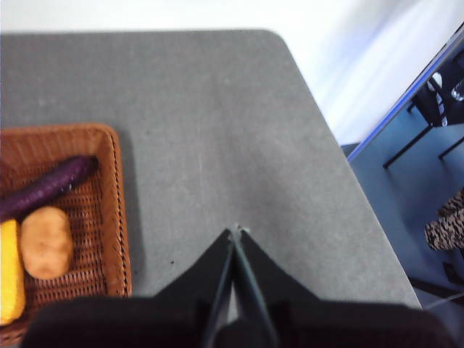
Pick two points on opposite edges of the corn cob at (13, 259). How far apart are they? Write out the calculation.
Actual size: about 12.4 cm
Endpoints: (13, 220), (13, 321)
Size in the image = 321 - 220 = 101 px
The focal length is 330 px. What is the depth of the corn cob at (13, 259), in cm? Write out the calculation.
Distance = focal length * actual size / size in the image = 330 * 12.4 / 101 = 40.5 cm
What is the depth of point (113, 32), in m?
0.708
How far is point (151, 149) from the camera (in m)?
0.580
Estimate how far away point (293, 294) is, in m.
0.081
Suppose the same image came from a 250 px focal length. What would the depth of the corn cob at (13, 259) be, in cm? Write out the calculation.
Distance = focal length * actual size / size in the image = 250 * 12.4 / 101 = 30.7 cm
